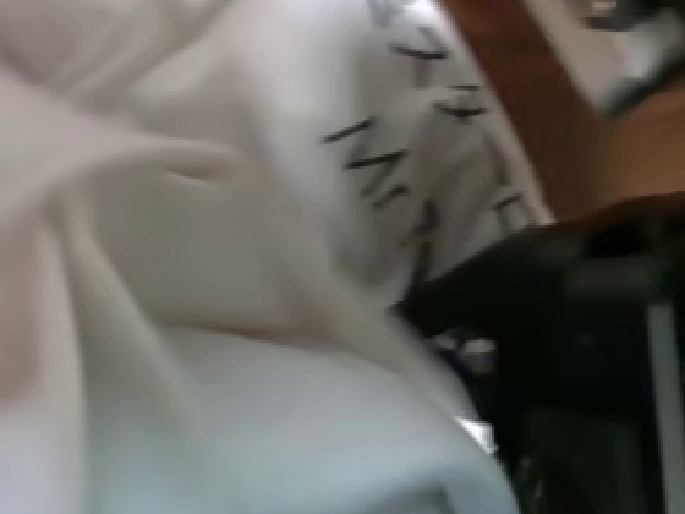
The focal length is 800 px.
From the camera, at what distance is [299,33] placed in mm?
209

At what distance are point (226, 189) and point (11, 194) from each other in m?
0.05

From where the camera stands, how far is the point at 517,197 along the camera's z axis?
222 millimetres

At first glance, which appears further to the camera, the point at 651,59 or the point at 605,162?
the point at 605,162

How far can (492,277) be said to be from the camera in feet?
0.46

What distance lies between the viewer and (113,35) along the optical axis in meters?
0.21

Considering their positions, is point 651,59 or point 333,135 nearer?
point 651,59

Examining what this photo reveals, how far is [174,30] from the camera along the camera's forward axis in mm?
209

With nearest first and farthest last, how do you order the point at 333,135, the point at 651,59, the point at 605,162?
the point at 651,59, the point at 333,135, the point at 605,162

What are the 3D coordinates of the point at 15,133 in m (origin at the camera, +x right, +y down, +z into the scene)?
(-0.072, -0.028, 0.192)

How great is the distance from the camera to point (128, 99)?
20.5cm

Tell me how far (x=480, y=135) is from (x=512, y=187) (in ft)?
0.06

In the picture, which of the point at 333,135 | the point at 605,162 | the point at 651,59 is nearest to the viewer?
the point at 651,59

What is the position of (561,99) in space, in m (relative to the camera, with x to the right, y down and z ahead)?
(0.068, -0.049, 0.237)

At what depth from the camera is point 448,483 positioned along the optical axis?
96 millimetres

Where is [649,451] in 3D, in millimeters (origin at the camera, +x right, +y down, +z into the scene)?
(45, 28, 111)

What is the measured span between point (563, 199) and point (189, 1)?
119 millimetres

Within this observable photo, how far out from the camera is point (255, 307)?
198mm

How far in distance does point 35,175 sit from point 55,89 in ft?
0.08

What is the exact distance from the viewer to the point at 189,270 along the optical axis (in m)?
0.20
